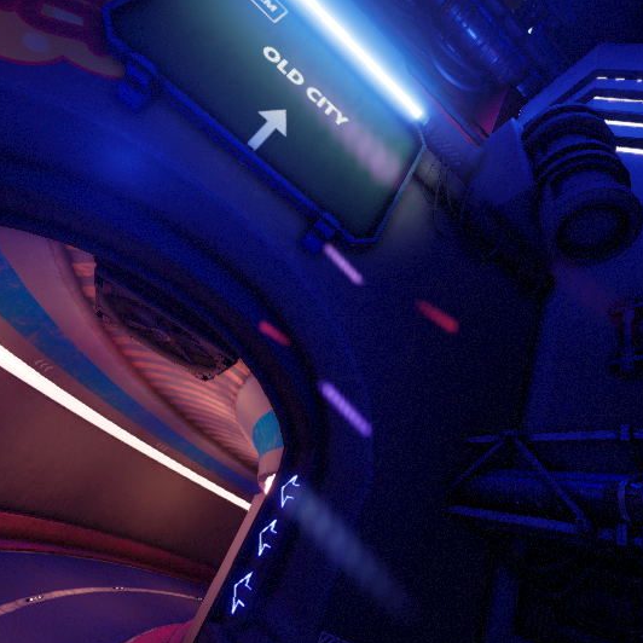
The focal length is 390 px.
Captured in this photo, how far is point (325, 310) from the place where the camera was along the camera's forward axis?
32.5 feet

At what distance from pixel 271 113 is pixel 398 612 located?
40.2 ft

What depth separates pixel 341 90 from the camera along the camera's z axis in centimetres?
1147

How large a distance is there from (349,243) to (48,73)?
283 inches

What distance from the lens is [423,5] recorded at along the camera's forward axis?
30.1 m

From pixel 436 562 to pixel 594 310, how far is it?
33.6 ft

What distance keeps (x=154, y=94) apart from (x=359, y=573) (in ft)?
37.6

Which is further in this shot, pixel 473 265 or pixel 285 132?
pixel 473 265

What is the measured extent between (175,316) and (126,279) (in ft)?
6.31

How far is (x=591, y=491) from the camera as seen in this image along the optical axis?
7.10 meters

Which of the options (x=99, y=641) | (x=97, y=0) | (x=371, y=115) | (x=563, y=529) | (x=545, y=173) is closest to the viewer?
(x=563, y=529)

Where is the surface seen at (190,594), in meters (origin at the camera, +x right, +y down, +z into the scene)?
(-11.03, 23.14, 33.31)

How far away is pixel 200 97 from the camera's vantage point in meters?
9.08

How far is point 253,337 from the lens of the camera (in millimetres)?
12701

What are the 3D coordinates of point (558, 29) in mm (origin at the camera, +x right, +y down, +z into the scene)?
(31410, -38516, 49619)

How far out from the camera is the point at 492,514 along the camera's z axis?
8625mm

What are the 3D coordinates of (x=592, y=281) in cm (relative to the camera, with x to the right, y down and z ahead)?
(1029, -154, 1405)

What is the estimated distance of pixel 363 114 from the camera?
11.6 metres

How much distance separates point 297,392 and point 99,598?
68.0 ft

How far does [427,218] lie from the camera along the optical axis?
501 inches

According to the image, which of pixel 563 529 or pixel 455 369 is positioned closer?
pixel 563 529

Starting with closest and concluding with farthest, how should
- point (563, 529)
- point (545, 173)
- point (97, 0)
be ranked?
1. point (563, 529)
2. point (97, 0)
3. point (545, 173)

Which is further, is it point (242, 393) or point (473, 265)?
point (242, 393)
